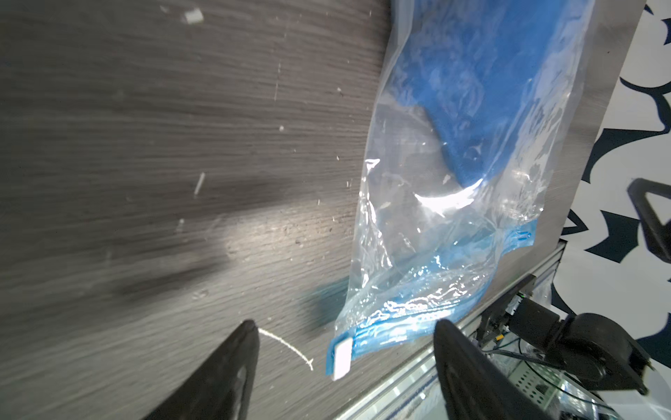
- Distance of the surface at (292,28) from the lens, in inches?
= 4.0
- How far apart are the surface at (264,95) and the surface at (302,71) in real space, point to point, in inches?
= 0.8
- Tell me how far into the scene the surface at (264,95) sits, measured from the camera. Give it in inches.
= 4.0
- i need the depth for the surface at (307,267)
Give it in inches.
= 5.6
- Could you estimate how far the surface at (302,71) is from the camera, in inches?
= 4.3
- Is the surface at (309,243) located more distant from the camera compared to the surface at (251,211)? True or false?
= true
